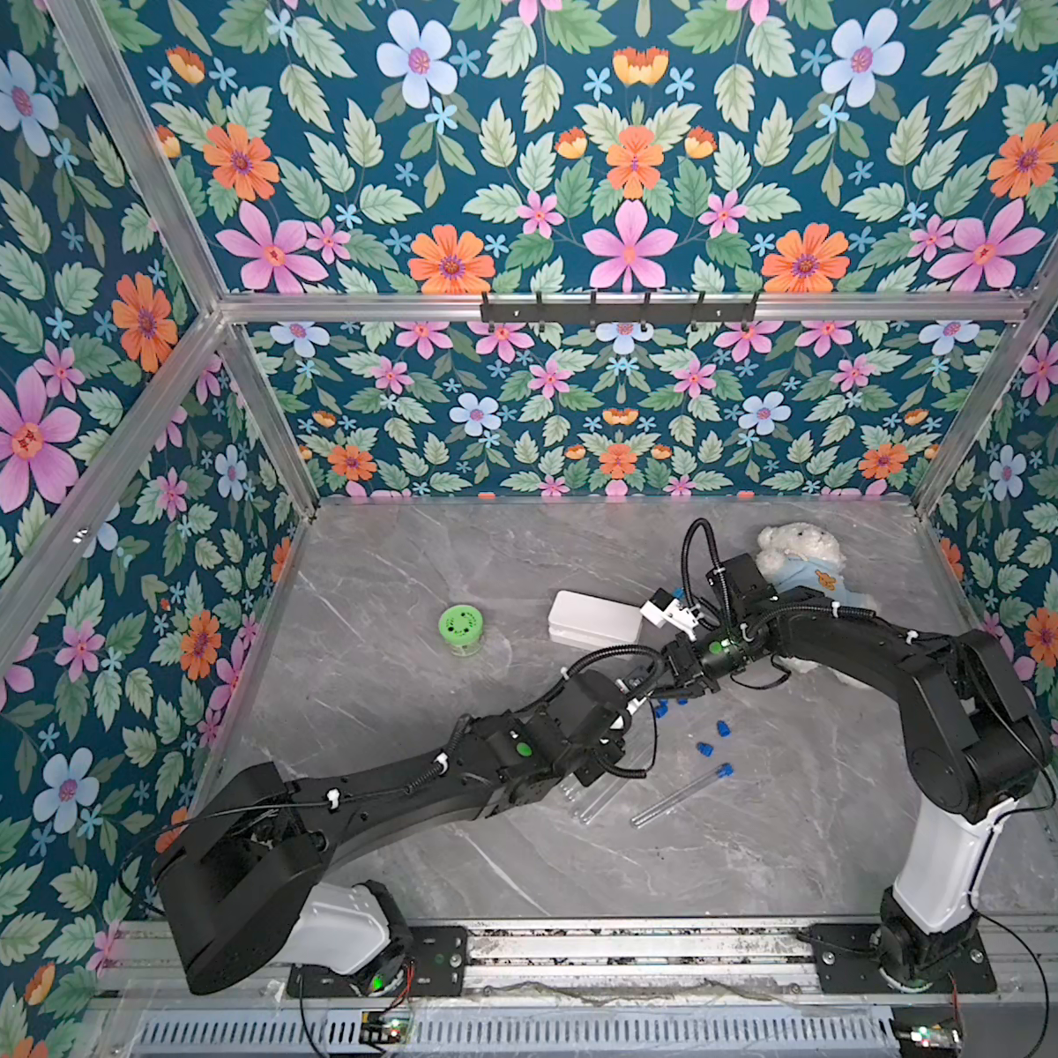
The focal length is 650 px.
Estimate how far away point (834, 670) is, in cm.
64.0
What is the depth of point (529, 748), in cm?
61.3
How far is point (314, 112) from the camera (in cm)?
76.6
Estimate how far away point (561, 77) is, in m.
0.740
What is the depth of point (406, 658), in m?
1.015
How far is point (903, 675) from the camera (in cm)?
52.1
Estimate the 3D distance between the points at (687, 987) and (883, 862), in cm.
29.5
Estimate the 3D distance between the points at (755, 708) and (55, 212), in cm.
104.6
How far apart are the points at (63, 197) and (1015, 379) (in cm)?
128.9
